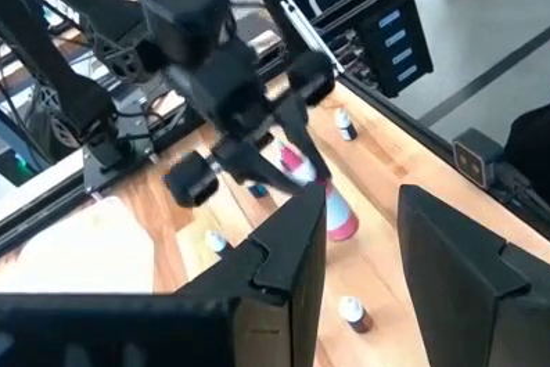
Seen from the hand camera, aiming at the white cap at (351, 310) calls for a shift down.
The camera's distance to the white cap at (351, 310) comes out to forty centimetres.
